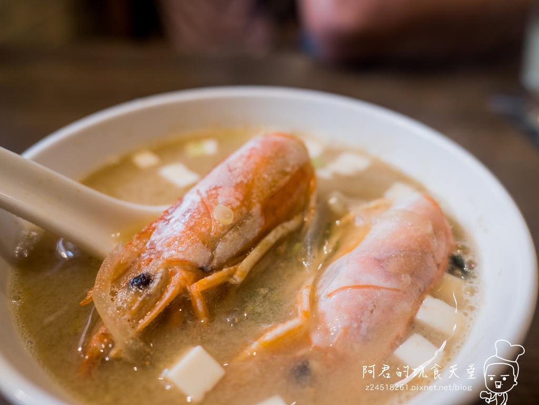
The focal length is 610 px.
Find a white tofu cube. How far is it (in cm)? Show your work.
Location: (345, 165)
Endpoints: (316, 173), (370, 158)
Apparent size = √((370 − 316)² + (173 − 158)²) = 56 px
Physical size ≈ 2.0 cm
Depth = focal length × physical size / apparent size = 610 × 2.0 / 56 = 21.8 cm
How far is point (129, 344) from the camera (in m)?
0.146
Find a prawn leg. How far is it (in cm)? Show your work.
Location: (240, 268)
Endpoints: (192, 305), (302, 215)
Apparent size = √((302 − 192)² + (305 − 215)²) = 142 px
Physical size ≈ 3.8 cm
Depth = focal length × physical size / apparent size = 610 × 3.8 / 142 = 16.3 cm
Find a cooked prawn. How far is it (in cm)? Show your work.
Location: (204, 239)
Endpoints: (83, 365), (308, 154)
Apparent size = √((308 − 83)² + (365 − 154)²) = 308 px
Physical size ≈ 8.4 cm
Depth = focal length × physical size / apparent size = 610 × 8.4 / 308 = 16.6 cm
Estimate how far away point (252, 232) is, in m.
0.172
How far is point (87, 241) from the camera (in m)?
0.168
